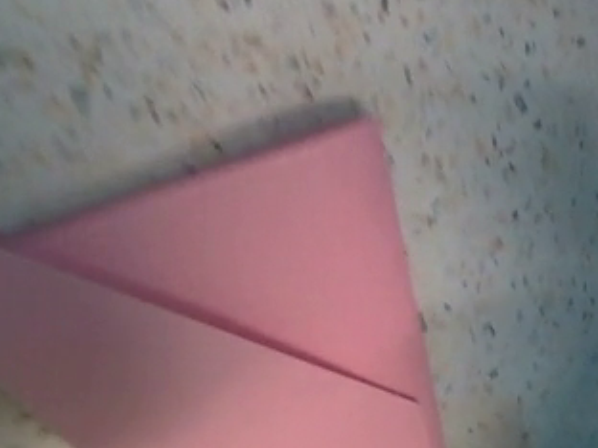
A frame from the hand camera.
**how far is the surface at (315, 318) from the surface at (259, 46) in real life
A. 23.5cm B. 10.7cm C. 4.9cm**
C

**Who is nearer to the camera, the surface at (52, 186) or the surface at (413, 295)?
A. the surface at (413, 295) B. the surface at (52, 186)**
B

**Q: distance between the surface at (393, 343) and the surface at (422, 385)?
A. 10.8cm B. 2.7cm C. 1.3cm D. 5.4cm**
C

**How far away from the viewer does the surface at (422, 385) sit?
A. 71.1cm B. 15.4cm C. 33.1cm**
B

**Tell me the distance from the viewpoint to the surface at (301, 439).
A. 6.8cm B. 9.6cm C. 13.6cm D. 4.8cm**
C

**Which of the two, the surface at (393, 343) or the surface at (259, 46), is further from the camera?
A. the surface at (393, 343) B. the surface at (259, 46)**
A

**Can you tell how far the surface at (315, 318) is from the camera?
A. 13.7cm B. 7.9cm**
A

